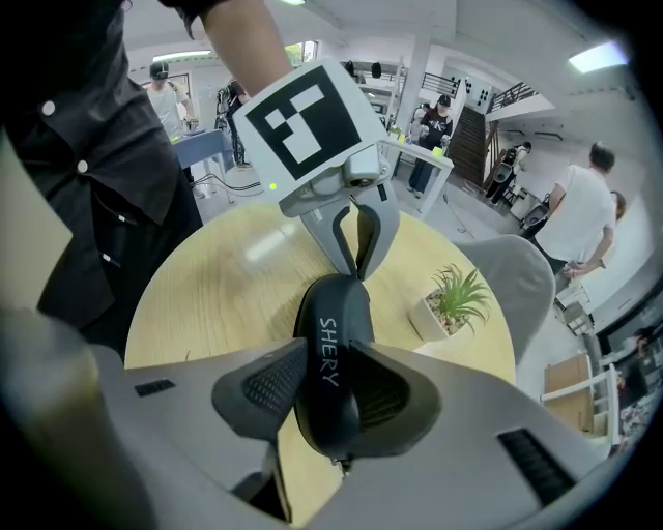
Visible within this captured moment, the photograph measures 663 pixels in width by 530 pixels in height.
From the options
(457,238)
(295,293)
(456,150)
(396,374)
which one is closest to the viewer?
(396,374)

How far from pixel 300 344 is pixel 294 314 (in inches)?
2.97

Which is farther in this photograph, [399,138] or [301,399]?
[399,138]

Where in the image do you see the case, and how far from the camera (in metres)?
[329,363], 0.107 metres

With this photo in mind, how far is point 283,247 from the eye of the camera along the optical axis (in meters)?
0.237

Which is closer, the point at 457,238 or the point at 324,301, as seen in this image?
the point at 324,301

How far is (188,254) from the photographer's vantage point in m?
0.204

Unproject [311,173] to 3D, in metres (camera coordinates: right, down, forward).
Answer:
(-0.013, -0.061, 0.097)

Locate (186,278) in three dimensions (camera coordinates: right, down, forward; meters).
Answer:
(-0.206, 0.023, 0.178)

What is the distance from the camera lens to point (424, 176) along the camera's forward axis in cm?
179.0

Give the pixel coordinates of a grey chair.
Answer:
[523,281]

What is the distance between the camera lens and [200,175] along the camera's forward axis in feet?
5.126

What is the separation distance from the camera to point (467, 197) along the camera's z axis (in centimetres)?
270.0

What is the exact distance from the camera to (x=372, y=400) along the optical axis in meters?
0.075

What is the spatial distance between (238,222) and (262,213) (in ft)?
0.160

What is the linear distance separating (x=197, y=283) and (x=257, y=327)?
11.5 cm

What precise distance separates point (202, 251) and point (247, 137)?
0.214 m

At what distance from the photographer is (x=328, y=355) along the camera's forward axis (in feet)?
0.361

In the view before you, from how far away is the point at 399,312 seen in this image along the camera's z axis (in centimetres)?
18.7
